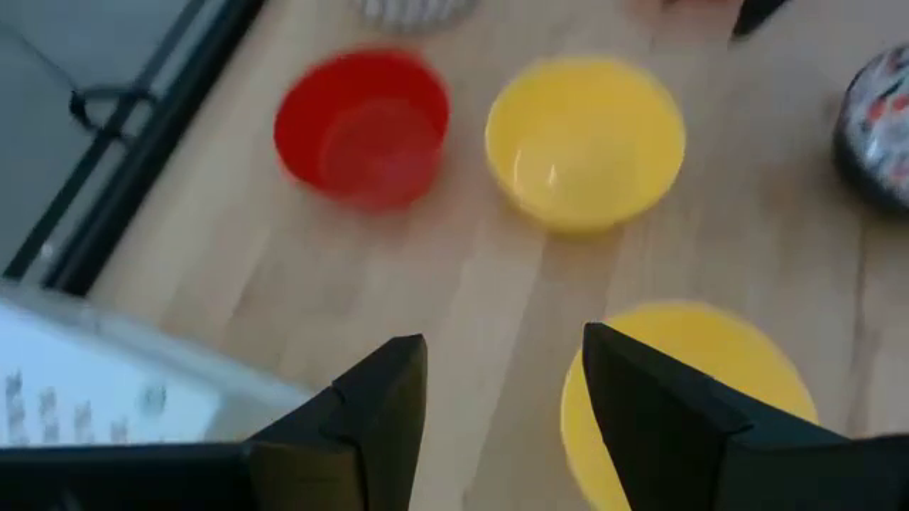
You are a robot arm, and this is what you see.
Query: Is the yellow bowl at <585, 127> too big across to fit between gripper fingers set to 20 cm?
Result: no
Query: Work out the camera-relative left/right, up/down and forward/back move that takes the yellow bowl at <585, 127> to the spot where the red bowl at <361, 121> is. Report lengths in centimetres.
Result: 16.8 cm left / 1.1 cm up / 2.3 cm forward
